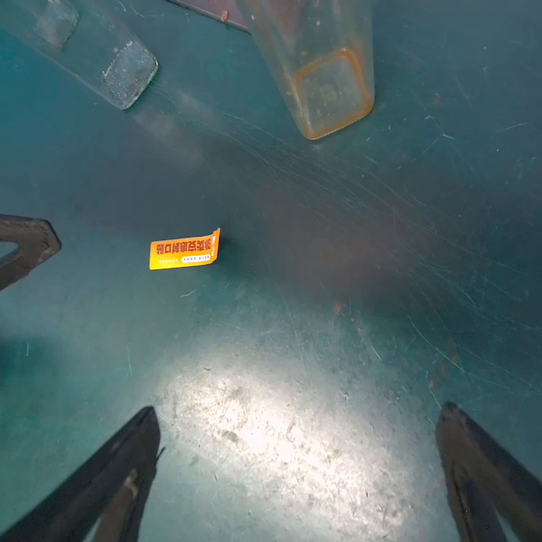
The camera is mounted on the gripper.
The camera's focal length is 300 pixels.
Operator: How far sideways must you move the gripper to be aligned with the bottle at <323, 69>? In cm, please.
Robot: right: 1.6 centimetres
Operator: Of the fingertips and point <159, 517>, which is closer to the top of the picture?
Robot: the fingertips
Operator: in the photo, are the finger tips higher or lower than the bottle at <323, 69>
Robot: lower
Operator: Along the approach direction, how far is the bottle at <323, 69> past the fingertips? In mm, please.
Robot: 127 millimetres
